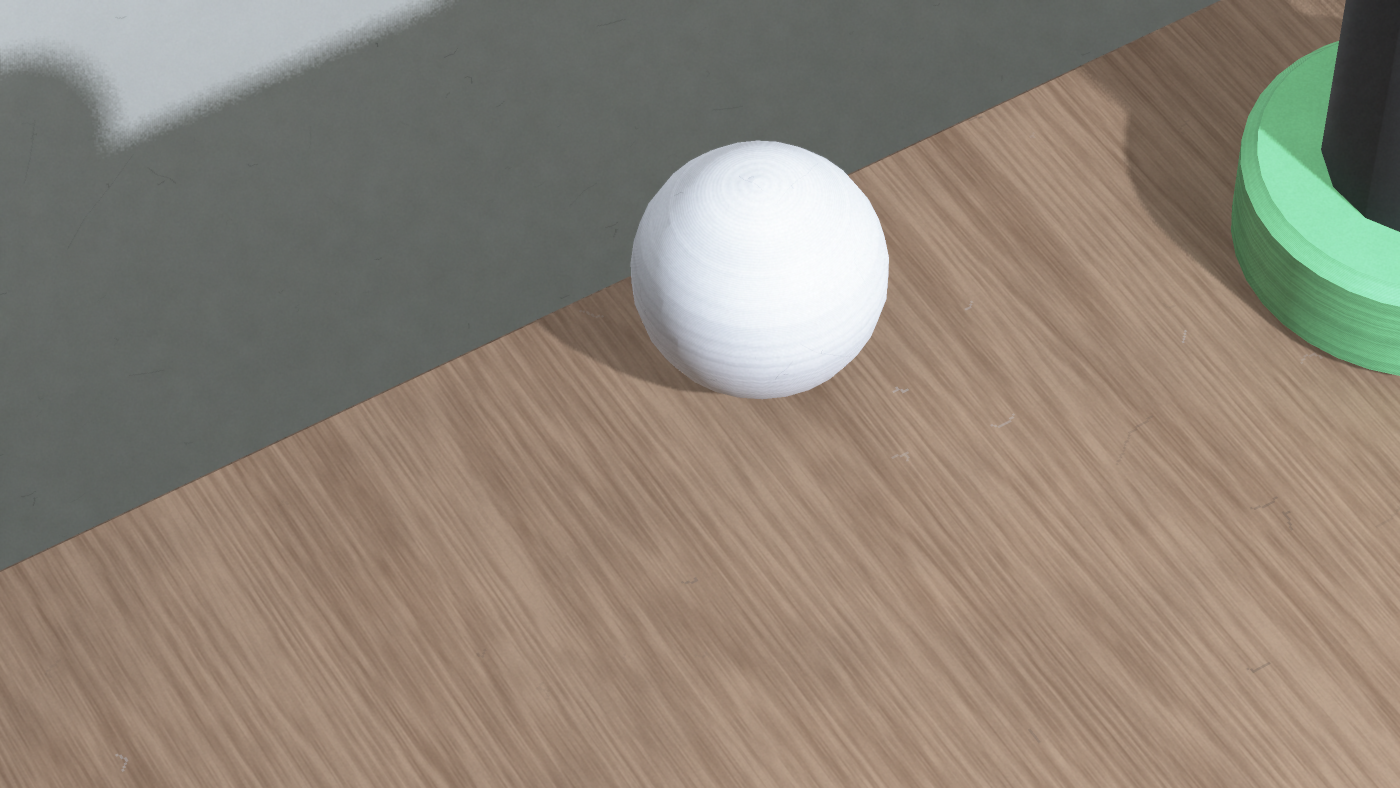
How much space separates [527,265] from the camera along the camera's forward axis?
1.559 metres

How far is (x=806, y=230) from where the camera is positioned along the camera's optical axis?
3.096 ft

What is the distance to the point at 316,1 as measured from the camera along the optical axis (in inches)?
54.41

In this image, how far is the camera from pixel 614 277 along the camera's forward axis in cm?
159.7

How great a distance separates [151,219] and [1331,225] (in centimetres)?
57.3

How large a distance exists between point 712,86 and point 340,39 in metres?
0.197

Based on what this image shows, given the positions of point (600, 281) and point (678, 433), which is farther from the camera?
point (600, 281)

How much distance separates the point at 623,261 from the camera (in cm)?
159.3

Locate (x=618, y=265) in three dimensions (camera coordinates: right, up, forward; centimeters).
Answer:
(-3.4, 5.4, 159.3)

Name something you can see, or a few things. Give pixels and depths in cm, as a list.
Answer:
- ball (759, 270): 94.0 cm

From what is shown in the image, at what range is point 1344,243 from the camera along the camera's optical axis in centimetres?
97.4

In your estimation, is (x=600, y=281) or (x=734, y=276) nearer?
(x=734, y=276)

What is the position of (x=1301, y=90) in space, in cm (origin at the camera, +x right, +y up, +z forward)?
(16.1, 8.1, 100.8)

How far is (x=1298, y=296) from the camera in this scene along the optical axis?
3.232 ft

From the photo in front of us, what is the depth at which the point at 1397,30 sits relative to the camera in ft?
3.039

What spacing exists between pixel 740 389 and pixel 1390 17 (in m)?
0.187

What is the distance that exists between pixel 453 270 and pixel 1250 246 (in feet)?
1.939
